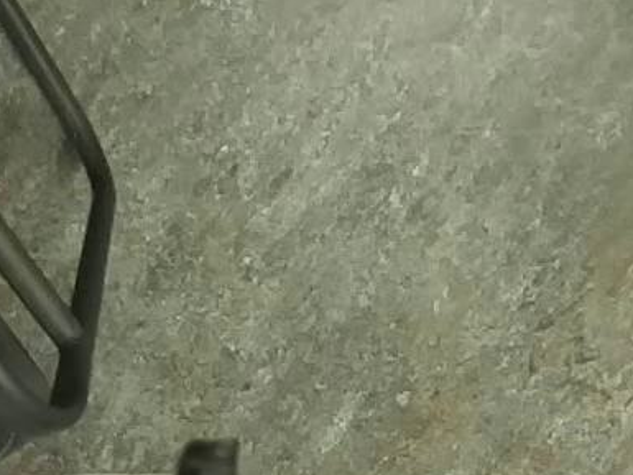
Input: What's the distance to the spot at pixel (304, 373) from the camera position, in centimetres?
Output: 160.6
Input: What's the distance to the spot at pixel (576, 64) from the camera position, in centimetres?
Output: 148.4
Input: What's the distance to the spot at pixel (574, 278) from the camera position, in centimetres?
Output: 161.1
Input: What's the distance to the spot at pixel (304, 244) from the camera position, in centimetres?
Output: 153.1
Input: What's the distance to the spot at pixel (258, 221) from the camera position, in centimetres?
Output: 150.9
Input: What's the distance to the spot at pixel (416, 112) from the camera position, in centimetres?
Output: 148.1
